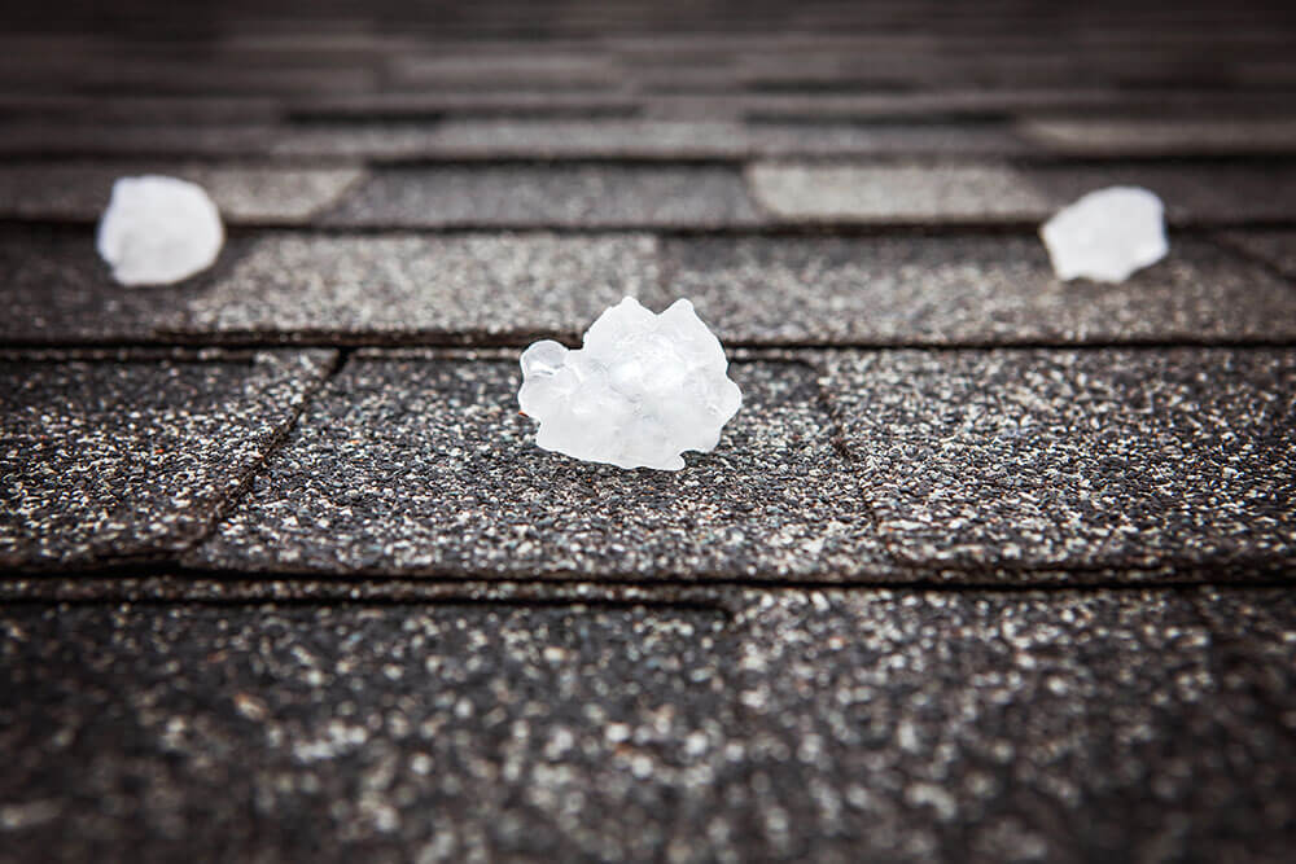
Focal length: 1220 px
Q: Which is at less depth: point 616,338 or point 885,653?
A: point 885,653
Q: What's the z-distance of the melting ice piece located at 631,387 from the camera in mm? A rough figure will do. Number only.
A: 269
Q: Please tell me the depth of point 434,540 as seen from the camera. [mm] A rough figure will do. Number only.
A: 243
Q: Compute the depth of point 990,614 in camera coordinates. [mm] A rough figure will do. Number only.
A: 225
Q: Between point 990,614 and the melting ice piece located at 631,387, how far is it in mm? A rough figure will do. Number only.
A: 91
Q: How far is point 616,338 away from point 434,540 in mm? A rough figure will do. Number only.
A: 67
